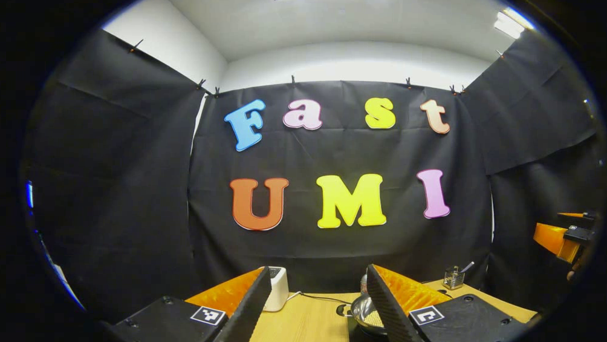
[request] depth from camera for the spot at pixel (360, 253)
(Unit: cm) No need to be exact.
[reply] 82 cm
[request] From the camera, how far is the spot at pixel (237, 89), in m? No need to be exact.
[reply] 1.18 m
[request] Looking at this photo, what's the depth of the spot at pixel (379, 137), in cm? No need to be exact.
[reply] 102 cm
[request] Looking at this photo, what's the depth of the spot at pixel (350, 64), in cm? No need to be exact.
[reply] 165 cm
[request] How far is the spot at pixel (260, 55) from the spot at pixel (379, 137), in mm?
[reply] 1841 mm
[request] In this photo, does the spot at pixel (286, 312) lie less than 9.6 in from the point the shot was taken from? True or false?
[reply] false
